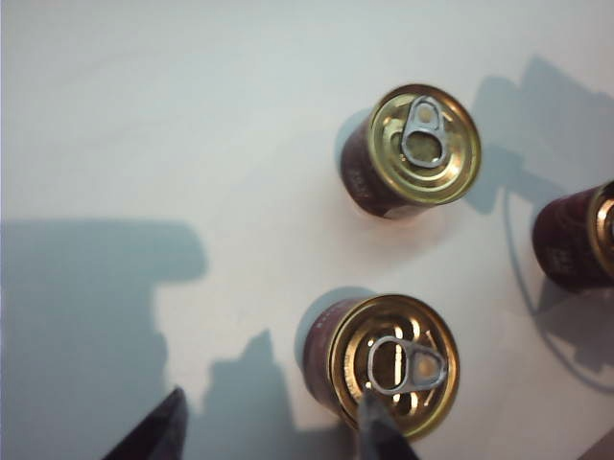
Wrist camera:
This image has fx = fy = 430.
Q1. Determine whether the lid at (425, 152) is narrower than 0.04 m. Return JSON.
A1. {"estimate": false}

